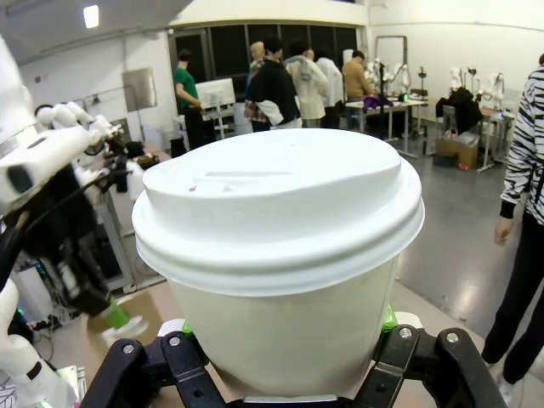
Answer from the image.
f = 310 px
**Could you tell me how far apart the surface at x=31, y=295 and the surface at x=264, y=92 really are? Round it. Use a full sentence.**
The surface at x=264, y=92 lies at a distance from the surface at x=31, y=295 of about 2.7 m.

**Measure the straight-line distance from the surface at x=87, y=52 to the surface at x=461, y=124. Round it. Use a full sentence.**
The direct distance between the surface at x=87, y=52 and the surface at x=461, y=124 works out to 6.5 m.

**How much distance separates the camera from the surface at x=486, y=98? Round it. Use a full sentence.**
From where the picture was taken, the surface at x=486, y=98 is about 3.6 m away.

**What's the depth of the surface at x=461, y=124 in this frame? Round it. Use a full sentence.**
The distance between the camera and the surface at x=461, y=124 comes out to 3.6 m.

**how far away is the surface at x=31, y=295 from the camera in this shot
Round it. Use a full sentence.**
The distance between the camera and the surface at x=31, y=295 comes out to 1.7 m.

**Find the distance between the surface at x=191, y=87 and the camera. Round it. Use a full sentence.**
Relative to the camera, the surface at x=191, y=87 sits at a depth of 4.0 m.

